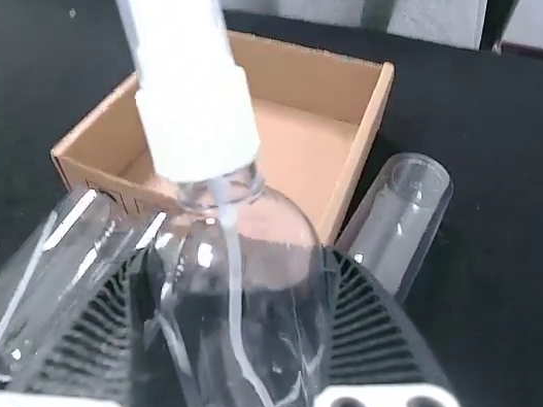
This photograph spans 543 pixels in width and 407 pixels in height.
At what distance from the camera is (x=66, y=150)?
0.815ft

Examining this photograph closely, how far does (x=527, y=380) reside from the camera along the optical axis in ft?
0.732

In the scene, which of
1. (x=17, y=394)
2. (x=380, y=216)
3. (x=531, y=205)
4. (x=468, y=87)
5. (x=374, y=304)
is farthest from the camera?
(x=468, y=87)

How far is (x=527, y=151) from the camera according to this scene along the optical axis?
312 mm

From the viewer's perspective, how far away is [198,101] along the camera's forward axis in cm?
8.3

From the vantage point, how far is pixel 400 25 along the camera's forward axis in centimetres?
42.3

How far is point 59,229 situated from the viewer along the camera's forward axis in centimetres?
22.9

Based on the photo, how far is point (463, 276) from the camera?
25.6cm

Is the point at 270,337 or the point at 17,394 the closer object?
the point at 17,394

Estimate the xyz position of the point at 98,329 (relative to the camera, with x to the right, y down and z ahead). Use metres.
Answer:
(-0.036, 0.026, 0.097)

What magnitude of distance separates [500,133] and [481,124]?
0.013m

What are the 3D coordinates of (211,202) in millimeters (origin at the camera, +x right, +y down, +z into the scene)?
(-13, 0, 100)

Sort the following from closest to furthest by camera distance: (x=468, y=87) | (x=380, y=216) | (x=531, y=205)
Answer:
(x=380, y=216)
(x=531, y=205)
(x=468, y=87)

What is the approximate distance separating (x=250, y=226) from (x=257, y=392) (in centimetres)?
4.6

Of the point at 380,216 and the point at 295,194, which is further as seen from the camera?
the point at 295,194

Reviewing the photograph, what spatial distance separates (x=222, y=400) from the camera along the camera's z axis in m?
0.121

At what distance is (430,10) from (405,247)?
0.876 feet

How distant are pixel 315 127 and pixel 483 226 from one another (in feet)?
0.399

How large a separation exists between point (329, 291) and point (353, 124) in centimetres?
22.9

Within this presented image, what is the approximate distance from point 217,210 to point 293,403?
0.057m

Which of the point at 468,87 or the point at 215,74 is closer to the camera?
the point at 215,74

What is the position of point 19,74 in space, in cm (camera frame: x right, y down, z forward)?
(-20.1, -10.2, 36.0)

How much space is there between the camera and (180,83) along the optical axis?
0.082m
